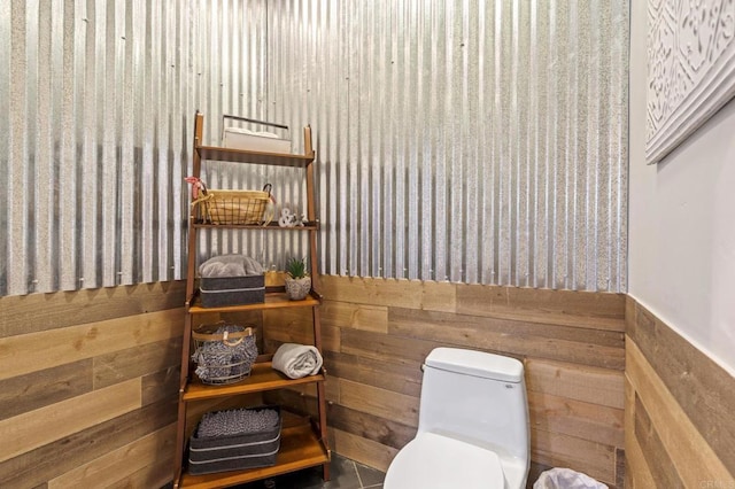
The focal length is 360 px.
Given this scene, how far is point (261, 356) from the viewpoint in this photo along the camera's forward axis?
2.09m

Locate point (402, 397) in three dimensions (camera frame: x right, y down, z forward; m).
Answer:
(0.19, 0.82, 1.90)

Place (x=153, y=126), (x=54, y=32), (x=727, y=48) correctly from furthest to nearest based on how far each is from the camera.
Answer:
1. (x=153, y=126)
2. (x=54, y=32)
3. (x=727, y=48)

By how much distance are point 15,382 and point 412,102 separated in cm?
208

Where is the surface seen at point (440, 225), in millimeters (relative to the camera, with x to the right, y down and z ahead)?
(370, -96, 1809)

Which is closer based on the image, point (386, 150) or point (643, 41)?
point (643, 41)

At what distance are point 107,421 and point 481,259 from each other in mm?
1876

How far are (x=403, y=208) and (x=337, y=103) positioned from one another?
0.77 meters

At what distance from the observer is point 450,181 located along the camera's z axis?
1.78 metres

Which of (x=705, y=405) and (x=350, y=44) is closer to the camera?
(x=705, y=405)

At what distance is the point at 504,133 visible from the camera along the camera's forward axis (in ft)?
5.38

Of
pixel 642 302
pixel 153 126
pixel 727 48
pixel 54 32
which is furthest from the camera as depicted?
pixel 153 126

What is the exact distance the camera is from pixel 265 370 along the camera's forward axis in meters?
1.96

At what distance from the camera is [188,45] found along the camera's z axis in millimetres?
1936

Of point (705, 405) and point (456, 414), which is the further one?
point (456, 414)

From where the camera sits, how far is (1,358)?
4.28ft

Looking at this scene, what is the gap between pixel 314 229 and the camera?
1963 millimetres

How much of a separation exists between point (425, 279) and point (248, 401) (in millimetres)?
1394

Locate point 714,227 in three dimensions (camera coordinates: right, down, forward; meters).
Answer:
(0.67, -0.03, 0.69)

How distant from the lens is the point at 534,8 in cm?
156

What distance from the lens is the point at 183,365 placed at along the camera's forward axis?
172 centimetres

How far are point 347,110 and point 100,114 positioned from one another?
47.0 inches

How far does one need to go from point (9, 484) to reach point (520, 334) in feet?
6.88
